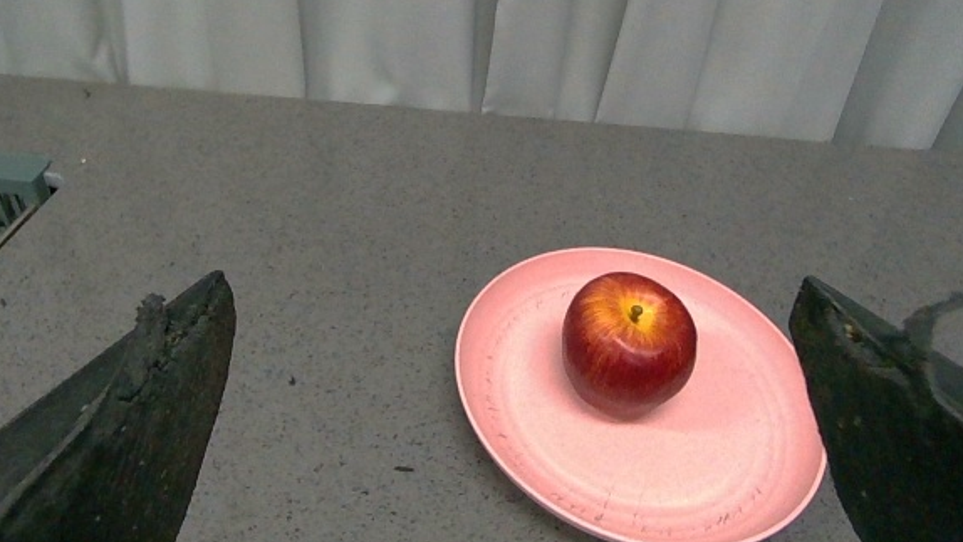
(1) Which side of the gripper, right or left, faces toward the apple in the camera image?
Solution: right
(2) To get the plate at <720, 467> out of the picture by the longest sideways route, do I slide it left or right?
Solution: left
